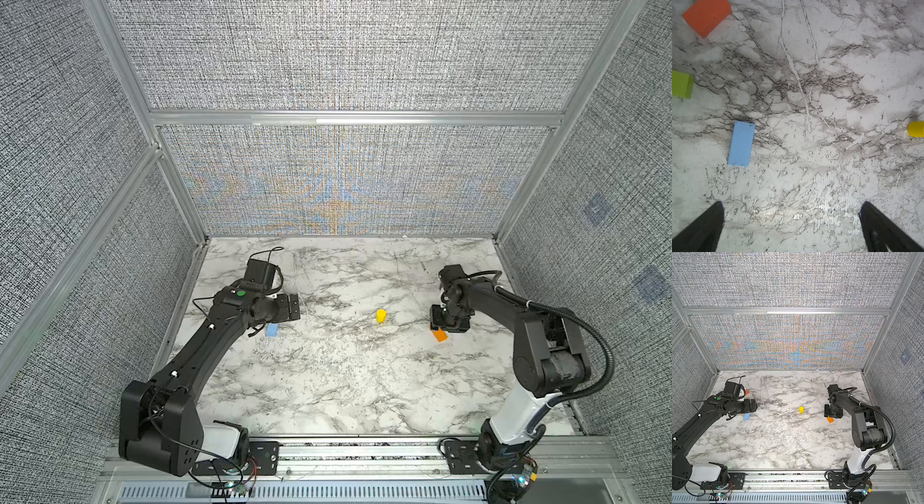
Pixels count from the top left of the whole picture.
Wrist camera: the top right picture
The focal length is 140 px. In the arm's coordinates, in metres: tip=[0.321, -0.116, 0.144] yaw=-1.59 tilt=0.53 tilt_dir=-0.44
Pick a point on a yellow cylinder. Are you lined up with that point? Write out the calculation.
Yellow cylinder: pixel (921, 129)
Spot straight below the gripper: (769, 164)
Gap right in the picture ≈ 0.283 m
Gap up in the picture ≈ 0.053 m
Picture right, in the arm's axes = (cos(yaw), sin(yaw)) = (cos(-1.59), sin(-1.59)) = (-0.019, -1.000)
Picture up, in the arm's axes = (-sin(yaw), cos(yaw)) = (1.000, -0.019)
Move = gap right · picture right + gap up · picture up = 0.283 · (-0.019, -1.000) + 0.053 · (1.000, -0.019) = (0.048, -0.284) m
Goal = tip + move = (0.321, -0.116) + (0.048, -0.284) = (0.369, -0.400) m
Distance to move = √(0.048² + (-0.284)²) = 0.288 m
Lined up (within 0.02 m)? 0.288 ≥ 0.02, so no
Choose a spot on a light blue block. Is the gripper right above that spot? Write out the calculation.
Light blue block: pixel (742, 144)
Spot straight below the gripper: (769, 164)
Gap right in the picture ≈ -0.042 m
Gap up in the picture ≈ 0.032 m
Picture right, in the arm's axes = (cos(yaw), sin(yaw)) = (cos(-1.59), sin(-1.59)) = (-0.019, -1.000)
Picture up, in the arm's axes = (-sin(yaw), cos(yaw)) = (1.000, -0.019)
Move = gap right · picture right + gap up · picture up = -0.042 · (-0.019, -1.000) + 0.032 · (1.000, -0.019) = (0.033, 0.041) m
Goal = tip + move = (0.321, -0.116) + (0.033, 0.041) = (0.354, -0.075) m
Distance to move = √(0.033² + 0.041²) = 0.053 m
Lined up (within 0.02 m)? 0.053 ≥ 0.02, so no
